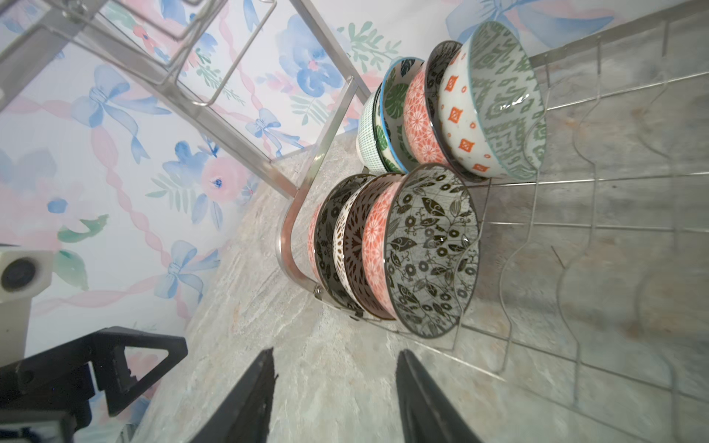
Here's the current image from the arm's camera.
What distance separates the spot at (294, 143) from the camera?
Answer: about 27.9 inches
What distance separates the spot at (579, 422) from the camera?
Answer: about 6.5 inches
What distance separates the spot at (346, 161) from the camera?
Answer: about 19.8 inches
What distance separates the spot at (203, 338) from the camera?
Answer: about 21.1 inches
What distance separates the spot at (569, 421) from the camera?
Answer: about 6.6 inches
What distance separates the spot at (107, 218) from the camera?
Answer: about 22.2 inches
